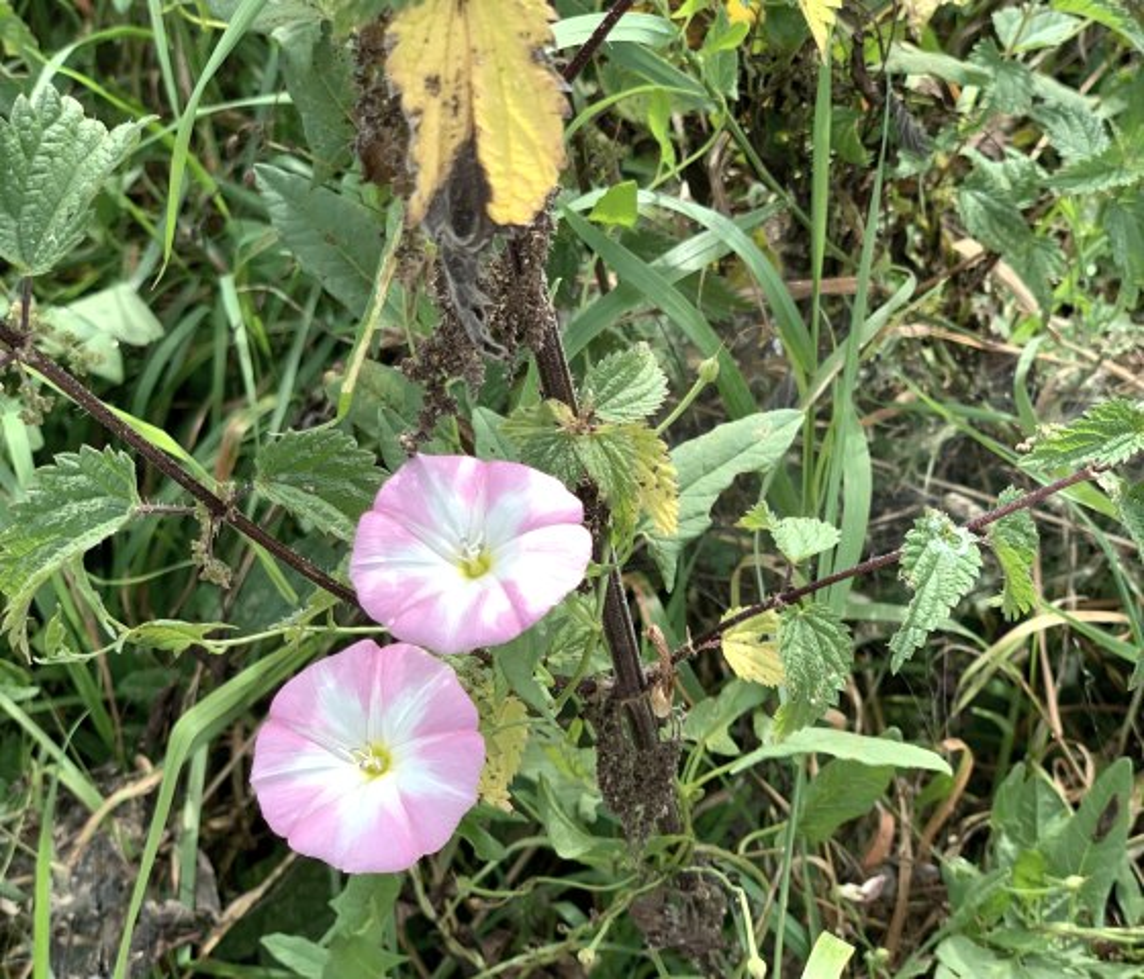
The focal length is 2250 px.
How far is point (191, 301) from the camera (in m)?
0.42
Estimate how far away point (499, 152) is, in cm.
23.3
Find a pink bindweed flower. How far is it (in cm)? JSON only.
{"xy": [468, 550], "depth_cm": 27.3}
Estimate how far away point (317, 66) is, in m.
0.30
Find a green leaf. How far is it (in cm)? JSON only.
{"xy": [846, 751], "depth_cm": 32.6}
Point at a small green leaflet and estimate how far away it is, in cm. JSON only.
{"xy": [932, 579], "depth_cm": 27.6}
